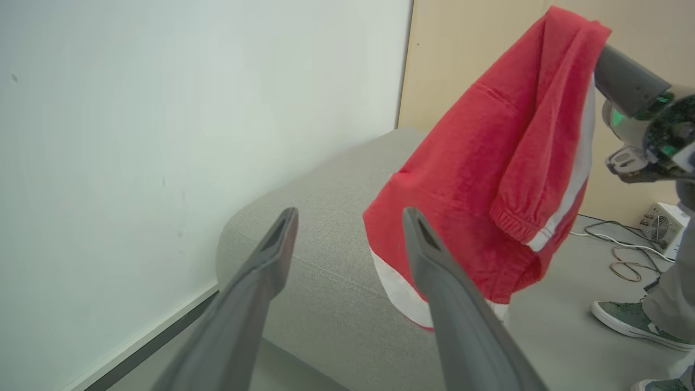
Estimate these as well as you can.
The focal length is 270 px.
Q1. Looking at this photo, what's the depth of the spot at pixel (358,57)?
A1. Roughly 95.1 centimeters from the viewpoint.

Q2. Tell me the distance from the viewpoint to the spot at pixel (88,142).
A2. The camera is 39.3 centimeters from the spot at pixel (88,142).

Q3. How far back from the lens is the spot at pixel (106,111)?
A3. Roughly 39.9 centimeters.

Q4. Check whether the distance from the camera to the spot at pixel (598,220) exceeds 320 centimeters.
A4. No.

